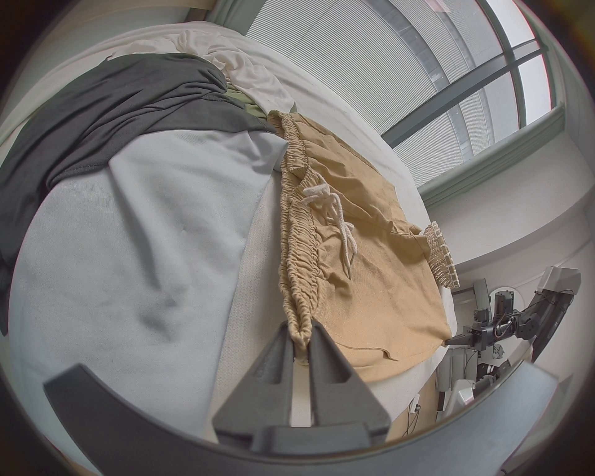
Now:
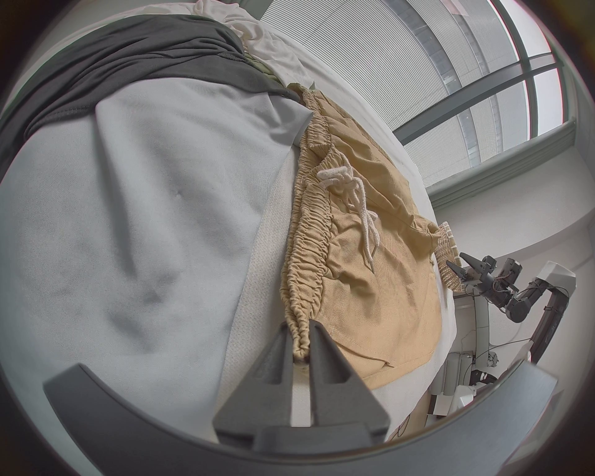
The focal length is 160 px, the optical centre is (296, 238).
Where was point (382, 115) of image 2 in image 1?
[370, 119]
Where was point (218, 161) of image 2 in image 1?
[209, 201]
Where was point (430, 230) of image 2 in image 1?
[414, 232]
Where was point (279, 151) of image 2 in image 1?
[260, 181]
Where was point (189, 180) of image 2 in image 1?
[190, 219]
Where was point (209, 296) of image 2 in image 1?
[210, 301]
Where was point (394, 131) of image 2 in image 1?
[383, 134]
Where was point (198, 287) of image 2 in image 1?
[202, 294]
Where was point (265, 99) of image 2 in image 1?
[245, 136]
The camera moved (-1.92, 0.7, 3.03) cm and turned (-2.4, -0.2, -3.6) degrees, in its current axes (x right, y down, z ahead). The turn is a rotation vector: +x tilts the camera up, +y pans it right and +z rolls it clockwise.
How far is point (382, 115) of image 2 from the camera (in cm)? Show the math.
In image 1: (370, 119)
Lens distortion: too large to triangulate
Depth ≈ 99.0 cm
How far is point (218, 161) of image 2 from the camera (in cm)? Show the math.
In image 1: (209, 201)
Lens distortion: too large to triangulate
Depth ≈ 8.1 cm
